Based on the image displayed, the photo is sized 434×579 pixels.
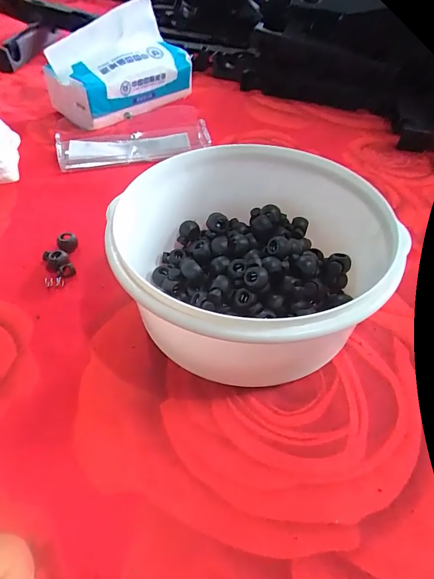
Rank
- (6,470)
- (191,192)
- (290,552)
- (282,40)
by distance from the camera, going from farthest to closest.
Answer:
(282,40), (191,192), (6,470), (290,552)

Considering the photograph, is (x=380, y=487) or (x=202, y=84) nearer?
(x=380, y=487)

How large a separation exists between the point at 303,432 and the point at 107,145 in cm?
34.1

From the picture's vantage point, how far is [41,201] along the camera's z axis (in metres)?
0.352

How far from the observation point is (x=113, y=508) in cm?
18.4

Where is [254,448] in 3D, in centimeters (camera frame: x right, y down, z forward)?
(2.0, 8.5, 20.3)

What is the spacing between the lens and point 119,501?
186mm

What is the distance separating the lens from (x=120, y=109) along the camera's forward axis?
43.8cm

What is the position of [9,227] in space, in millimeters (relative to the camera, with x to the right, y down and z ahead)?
(-180, -53, 328)

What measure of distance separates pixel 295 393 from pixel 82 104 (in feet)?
1.279

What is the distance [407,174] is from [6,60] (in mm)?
569

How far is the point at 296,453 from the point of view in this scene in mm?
201

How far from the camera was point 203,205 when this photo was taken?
0.930 feet

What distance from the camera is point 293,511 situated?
183 millimetres

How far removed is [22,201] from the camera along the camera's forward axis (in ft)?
1.157

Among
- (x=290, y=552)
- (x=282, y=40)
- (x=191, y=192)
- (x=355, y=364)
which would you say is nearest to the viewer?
(x=290, y=552)

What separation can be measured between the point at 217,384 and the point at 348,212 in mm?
144

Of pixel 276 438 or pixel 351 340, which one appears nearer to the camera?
pixel 276 438

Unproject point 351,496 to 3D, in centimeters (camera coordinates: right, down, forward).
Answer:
(6.6, 10.2, 18.7)

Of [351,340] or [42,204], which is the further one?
[42,204]

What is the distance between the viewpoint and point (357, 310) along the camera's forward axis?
0.567 ft

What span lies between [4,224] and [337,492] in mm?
323

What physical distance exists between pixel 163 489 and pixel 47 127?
0.412 metres
